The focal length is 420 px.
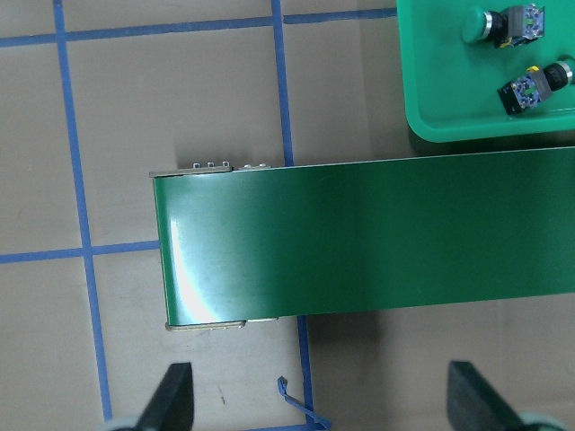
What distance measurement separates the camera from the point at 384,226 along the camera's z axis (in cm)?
41.0

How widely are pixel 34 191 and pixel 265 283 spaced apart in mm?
287

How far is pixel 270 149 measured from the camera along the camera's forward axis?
1.557ft

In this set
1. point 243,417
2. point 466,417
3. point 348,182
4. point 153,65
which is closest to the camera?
point 466,417

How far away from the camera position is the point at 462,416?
133mm

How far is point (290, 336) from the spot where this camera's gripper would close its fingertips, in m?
0.343

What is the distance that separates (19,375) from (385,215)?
46.0 cm

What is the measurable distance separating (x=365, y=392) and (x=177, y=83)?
42.3cm

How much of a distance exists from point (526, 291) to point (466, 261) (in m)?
0.070

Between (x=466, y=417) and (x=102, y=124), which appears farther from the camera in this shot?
(x=102, y=124)

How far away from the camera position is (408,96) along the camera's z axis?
1.454 feet

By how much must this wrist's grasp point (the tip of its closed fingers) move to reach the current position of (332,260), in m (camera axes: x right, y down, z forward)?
(0.029, -0.013, 0.251)

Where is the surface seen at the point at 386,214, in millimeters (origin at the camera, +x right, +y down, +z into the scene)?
(94, -1, 409)

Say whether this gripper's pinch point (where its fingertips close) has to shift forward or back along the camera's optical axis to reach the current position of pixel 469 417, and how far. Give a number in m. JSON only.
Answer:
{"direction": "back", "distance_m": 0.033}

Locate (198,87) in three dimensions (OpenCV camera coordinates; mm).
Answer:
(-105, -143, 466)

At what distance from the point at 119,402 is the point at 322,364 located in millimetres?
244

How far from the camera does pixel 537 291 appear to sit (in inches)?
16.59

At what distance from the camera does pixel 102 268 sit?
47.9 cm

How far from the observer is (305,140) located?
1.557 ft

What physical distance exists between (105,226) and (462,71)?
44.4 centimetres

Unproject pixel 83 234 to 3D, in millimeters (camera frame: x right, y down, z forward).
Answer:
(-238, 23, 475)

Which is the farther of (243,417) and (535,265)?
(243,417)

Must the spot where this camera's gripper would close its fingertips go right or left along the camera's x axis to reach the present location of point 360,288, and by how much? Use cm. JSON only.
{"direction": "right", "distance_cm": 5.7}

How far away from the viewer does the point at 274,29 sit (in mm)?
464

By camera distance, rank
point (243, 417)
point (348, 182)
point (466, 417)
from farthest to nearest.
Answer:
point (243, 417)
point (348, 182)
point (466, 417)

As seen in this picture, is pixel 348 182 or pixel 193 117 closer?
pixel 348 182

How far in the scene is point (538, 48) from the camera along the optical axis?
0.472 meters
